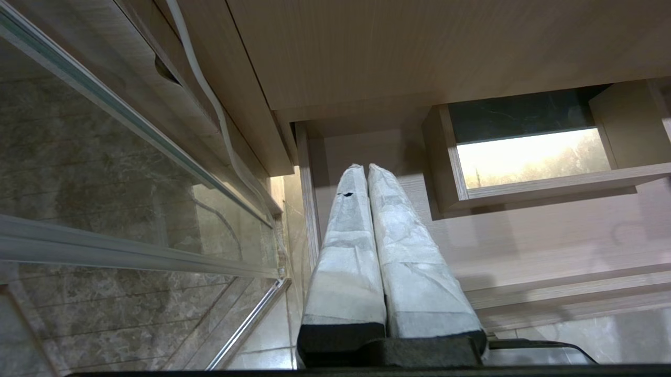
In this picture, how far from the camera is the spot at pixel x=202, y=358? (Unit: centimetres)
82.7 cm

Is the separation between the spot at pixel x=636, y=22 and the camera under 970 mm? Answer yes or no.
yes

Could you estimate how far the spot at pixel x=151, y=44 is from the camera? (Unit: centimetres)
28.3 cm

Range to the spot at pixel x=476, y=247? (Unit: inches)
26.9 in

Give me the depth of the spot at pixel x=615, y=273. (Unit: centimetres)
64.3 cm

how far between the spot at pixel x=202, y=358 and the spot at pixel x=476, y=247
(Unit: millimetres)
686 mm

